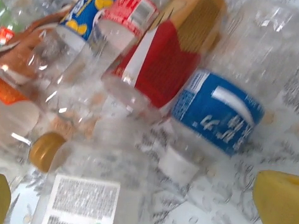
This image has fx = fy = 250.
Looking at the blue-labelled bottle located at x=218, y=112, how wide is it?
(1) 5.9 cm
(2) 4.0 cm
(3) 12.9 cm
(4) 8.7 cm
1
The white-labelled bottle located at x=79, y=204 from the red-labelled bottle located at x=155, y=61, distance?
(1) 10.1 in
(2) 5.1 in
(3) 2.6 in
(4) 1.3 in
2
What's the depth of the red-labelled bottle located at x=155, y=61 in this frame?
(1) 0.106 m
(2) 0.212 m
2
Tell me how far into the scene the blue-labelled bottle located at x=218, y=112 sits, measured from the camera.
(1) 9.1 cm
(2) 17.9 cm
2
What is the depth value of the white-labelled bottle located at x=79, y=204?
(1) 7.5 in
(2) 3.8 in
1
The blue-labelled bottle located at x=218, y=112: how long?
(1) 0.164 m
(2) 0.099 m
1
